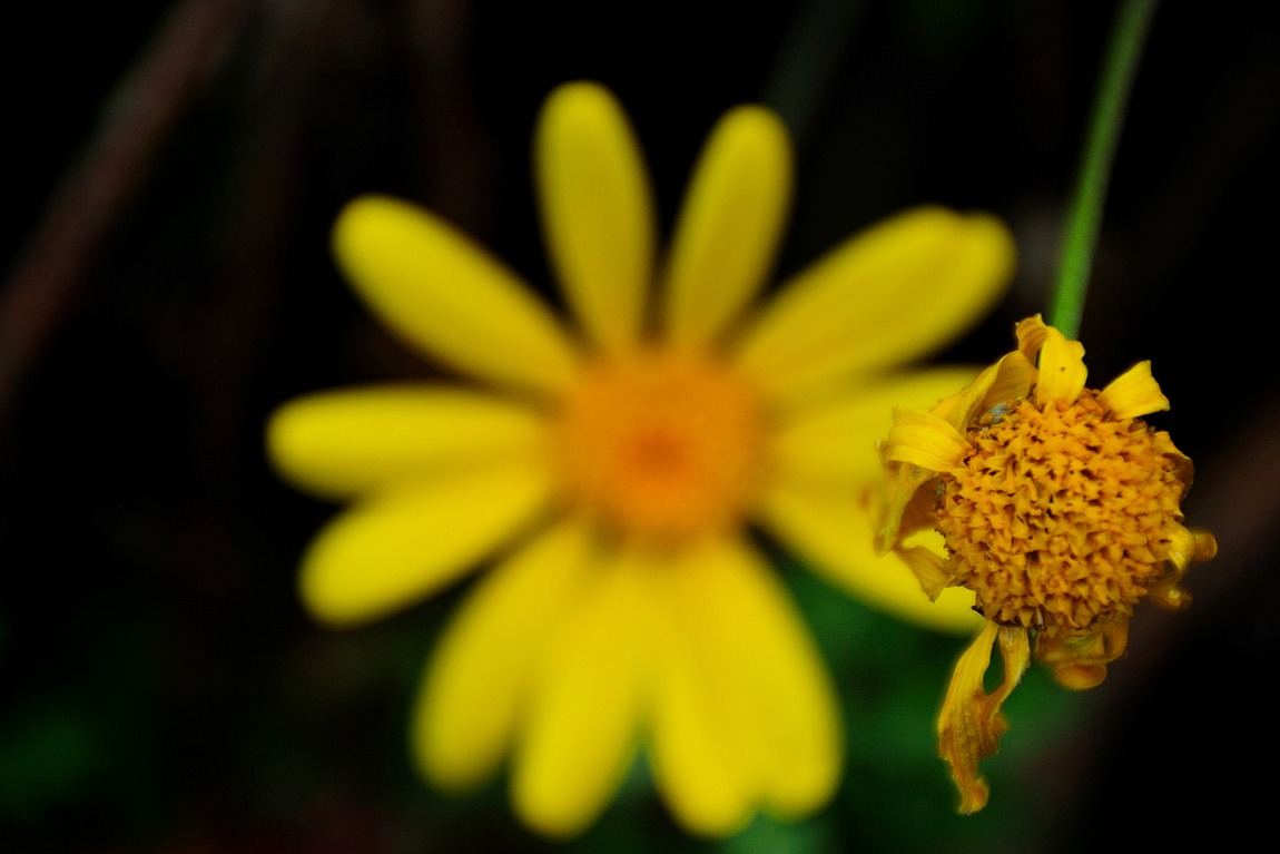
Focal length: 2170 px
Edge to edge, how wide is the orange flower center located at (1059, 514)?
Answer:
About 0.5 inches
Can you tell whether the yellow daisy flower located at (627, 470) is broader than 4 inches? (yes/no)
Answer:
No
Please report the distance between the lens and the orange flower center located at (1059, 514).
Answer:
About 4.6 inches
